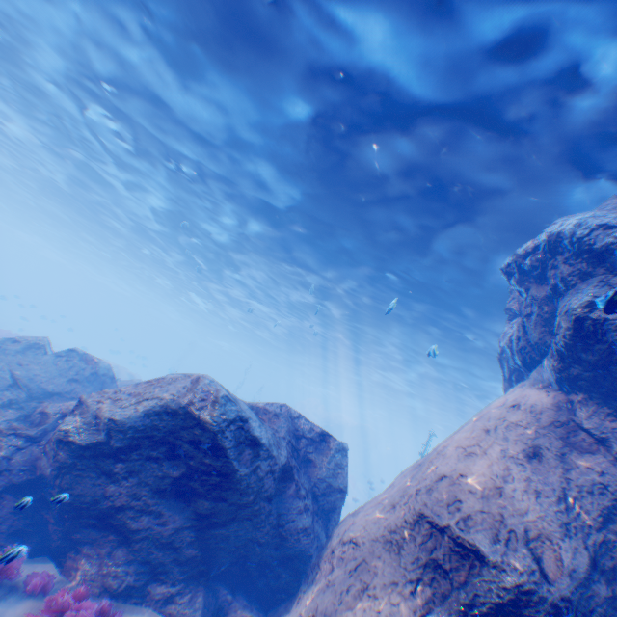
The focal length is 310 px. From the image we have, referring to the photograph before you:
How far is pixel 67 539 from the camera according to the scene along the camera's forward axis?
601 centimetres

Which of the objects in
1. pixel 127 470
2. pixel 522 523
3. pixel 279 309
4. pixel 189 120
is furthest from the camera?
pixel 279 309

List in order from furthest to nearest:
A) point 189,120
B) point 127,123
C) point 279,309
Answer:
point 279,309 > point 127,123 > point 189,120

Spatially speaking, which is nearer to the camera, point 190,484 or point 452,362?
point 190,484

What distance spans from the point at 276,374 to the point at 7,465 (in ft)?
225

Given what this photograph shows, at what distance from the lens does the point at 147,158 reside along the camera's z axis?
14.3 m

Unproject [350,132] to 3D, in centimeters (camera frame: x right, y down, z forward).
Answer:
(116, -485, 851)

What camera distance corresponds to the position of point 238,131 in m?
10.3

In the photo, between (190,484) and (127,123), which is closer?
(190,484)

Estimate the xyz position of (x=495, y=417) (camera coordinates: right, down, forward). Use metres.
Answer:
(3.77, 2.21, 6.24)

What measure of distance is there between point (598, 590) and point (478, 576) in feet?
5.16

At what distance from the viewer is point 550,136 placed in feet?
21.4

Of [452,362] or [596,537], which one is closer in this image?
[596,537]

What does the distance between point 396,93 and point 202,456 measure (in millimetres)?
8833

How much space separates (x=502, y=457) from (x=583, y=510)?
45.2 inches

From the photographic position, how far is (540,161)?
7023mm

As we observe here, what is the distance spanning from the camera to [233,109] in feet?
31.4

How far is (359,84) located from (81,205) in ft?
87.3

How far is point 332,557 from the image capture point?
5906mm

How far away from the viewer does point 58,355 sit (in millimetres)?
10922

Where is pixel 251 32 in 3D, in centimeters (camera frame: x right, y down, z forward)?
(-136, -657, 734)

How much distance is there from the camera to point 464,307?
1353 centimetres

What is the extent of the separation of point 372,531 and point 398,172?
28.9 ft
